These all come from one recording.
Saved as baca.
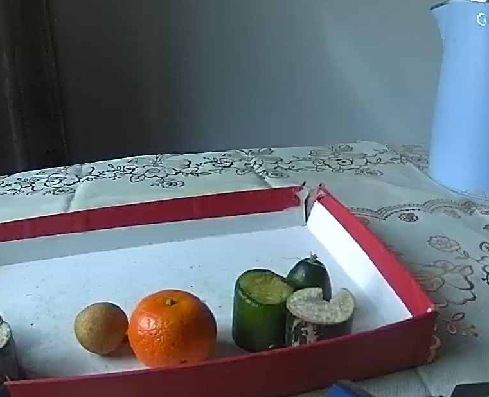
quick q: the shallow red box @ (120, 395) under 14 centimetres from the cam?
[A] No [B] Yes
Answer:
A
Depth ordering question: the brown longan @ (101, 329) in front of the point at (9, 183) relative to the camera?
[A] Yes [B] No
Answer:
A
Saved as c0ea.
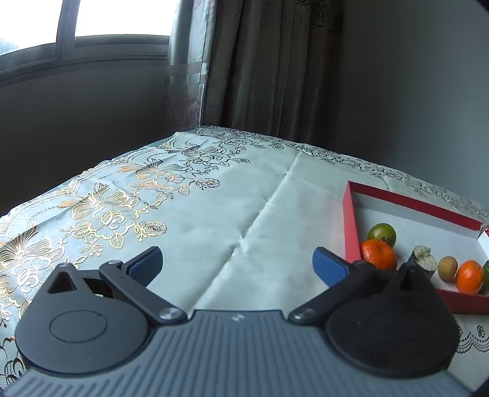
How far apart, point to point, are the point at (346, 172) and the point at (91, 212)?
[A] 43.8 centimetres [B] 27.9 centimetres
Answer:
A
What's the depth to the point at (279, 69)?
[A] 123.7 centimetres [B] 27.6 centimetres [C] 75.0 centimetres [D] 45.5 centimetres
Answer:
C
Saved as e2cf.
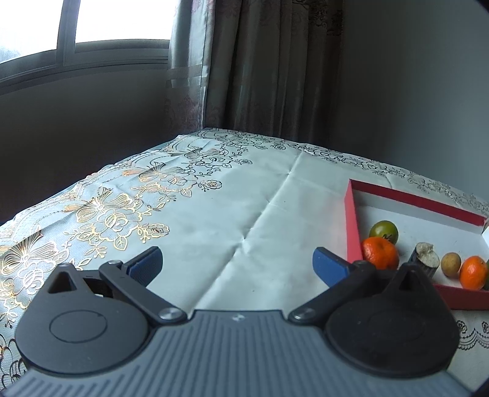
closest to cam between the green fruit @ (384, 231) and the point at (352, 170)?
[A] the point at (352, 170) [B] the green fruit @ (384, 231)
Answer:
B
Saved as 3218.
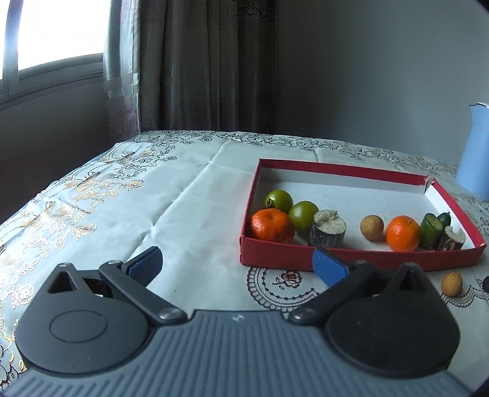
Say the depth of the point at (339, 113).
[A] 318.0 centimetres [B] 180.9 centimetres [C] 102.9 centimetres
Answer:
C
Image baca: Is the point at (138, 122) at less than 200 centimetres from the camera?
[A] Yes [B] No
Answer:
A
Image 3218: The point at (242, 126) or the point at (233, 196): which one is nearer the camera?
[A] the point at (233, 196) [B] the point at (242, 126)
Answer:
A
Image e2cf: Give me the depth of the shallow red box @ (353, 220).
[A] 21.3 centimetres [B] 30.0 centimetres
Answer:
A
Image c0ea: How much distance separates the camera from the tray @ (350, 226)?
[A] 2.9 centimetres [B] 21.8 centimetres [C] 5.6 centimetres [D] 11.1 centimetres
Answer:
B
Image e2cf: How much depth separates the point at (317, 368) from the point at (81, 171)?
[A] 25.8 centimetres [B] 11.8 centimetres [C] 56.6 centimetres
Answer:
C
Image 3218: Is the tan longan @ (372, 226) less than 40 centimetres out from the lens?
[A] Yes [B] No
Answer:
A
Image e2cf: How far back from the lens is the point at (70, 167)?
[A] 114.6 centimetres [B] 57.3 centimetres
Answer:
B
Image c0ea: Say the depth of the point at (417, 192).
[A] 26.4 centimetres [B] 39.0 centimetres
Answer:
B
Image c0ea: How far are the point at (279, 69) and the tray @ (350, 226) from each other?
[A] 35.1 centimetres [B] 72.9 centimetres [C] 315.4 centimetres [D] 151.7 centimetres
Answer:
B
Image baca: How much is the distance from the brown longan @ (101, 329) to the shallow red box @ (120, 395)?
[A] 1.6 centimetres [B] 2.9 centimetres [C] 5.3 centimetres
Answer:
C
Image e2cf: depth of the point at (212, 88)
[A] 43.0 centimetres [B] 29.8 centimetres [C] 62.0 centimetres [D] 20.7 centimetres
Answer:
C
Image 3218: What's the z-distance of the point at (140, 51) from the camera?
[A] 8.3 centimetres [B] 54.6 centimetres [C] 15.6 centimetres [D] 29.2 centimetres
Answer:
B
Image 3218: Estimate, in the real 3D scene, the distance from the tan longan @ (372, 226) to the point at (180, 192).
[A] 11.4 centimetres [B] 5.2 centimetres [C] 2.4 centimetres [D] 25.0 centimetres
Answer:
D
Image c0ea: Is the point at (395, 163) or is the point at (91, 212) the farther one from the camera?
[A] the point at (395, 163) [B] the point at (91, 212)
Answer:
A
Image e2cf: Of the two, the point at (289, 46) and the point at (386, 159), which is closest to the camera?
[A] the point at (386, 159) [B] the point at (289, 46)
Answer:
B
